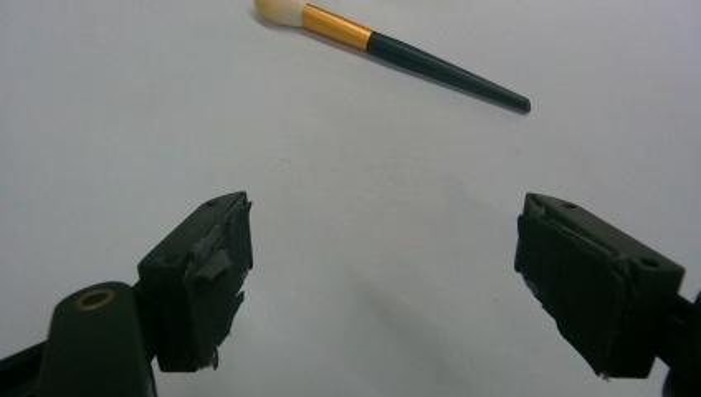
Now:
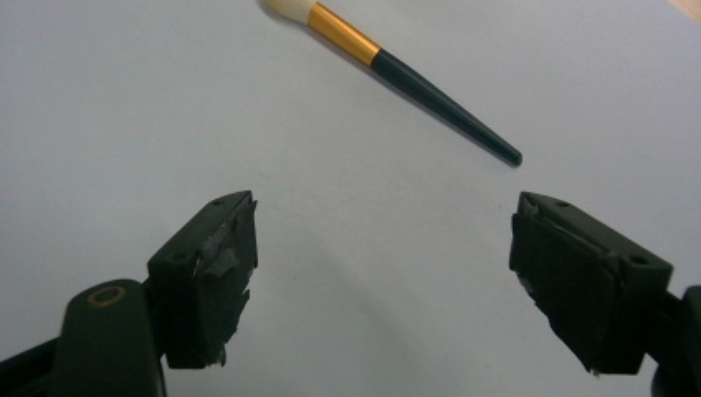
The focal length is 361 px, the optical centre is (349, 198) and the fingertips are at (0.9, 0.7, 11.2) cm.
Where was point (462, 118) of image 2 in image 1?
[463, 78]
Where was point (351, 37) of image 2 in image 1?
[344, 27]
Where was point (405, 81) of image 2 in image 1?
[402, 56]
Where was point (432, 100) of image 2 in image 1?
[431, 68]
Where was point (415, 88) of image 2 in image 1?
[413, 60]
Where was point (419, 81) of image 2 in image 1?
[415, 53]
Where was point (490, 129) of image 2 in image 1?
[493, 83]
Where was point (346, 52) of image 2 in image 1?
[342, 42]
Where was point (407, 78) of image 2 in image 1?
[403, 53]
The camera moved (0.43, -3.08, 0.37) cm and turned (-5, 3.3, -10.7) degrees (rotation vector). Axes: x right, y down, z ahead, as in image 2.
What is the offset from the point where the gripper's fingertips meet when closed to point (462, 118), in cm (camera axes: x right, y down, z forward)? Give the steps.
Same point in image 1: (463, 78)
Lens distortion: small
Without the rotation = (463, 78) rotated by (5, -3.3, 10.7) degrees = (467, 67)
Disparity in y = 67 − 118 = -51 px
Pixels from centre = 67 − 198 = -131 px
Depth = (focal length × move down − pixels from centre × move ahead) / disparity = (361 × (-3.08) − (-131) × 0.37) / (-51) = (-1111.88 − (-48.47)) / (-51) = -1063.41 / (-51) = 20.9 cm
Right of the camera = (x − centre x) × depth / focal length = (462 − 349) × 20.9 / 361 = 6.5 cm
Down from the camera = (y − centre y) × depth / focal length = (118 − 198) × 20.9 / 361 = -4.6 cm
Offset = (right, down, depth) − fingertips = (6.5, -4.6, 20.9) − (0.9, 0.7, 11.2) = (5.6, -5.3, 9.7) cm
Between the fingers? no
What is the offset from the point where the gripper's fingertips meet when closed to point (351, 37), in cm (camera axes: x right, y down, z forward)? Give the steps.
Same point in image 1: (344, 27)
Lens distortion: small
Without the rotation = (344, 27) rotated by (5, -3.3, 10.7) degrees = (359, -13)
Disparity in y = -13 − 37 = -50 px
Pixels from centre = -13 − 198 = -211 px
Depth = (focal length × move down − pixels from centre × move ahead) / disparity = (361 × (-3.08) − (-211) × 0.37) / (-50) = (-1111.88 − (-78.07)) / (-50) = -1033.81 / (-50) = 20.7 cm
Right of the camera = (x − centre x) × depth / focal length = (351 − 349) × 20.7 / 361 = 0.1 cm
Down from the camera = (y − centre y) × depth / focal length = (37 − 198) × 20.7 / 361 = -9.2 cm
Offset = (right, down, depth) − fingertips = (0.1, -9.2, 20.7) − (0.9, 0.7, 11.2) = (-0.8, -9.9, 9.5) cm
Between the fingers? no
